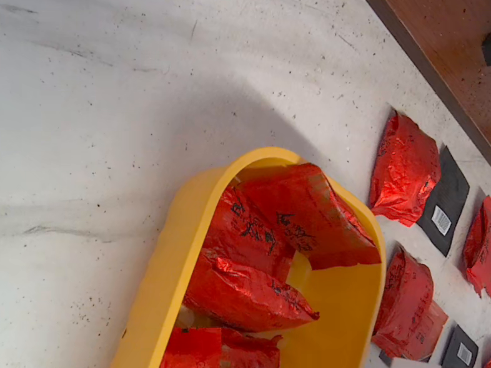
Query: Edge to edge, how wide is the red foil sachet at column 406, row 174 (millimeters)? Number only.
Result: 59
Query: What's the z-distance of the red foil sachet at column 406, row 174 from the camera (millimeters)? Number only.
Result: 376
